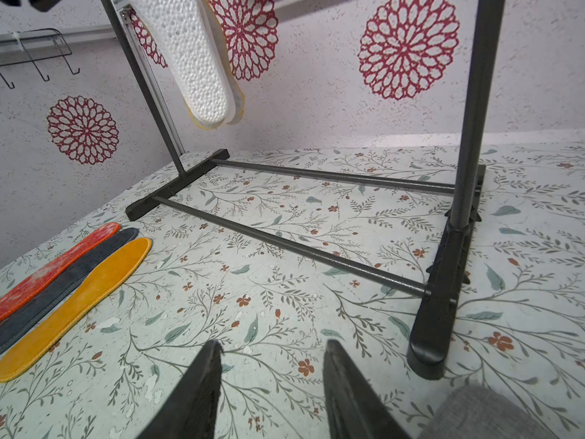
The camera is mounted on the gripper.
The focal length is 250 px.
1. Is the separation between point (458, 56) and the camera under 0.3m? Reply YES or NO.
NO
2. Depth to point (293, 89), please.
Roughly 0.616m.
3. Estimate the distance from the camera to point (301, 67).
0.581m, roughly.
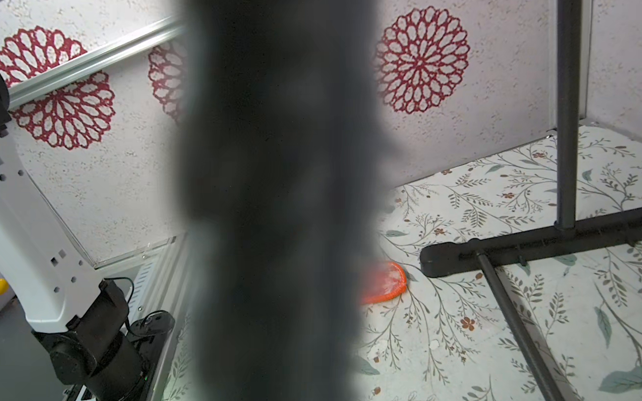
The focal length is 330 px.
4. Is the separation between point (481, 12) and the camera under 0.3m? Reply YES or NO.
NO
5. Depth to point (393, 65), please.
Roughly 0.594m.
6. Estimate the distance from the camera to point (143, 158).
0.615m, roughly.
